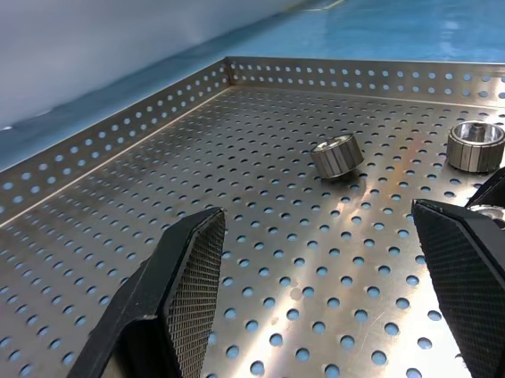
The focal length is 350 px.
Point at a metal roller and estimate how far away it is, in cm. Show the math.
Position in the image: (476, 142)
Edge pixels: (472, 171), (479, 121)
Apparent size = sqrt((479 - 472)^2 + (171 - 121)^2) = 50 px
Actual size: about 3.8 cm
Distance = focal length * actual size / apparent size = 350 * 3.8 / 50 = 26.6 cm
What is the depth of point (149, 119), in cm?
40.5
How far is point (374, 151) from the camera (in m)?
0.30
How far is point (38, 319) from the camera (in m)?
0.22
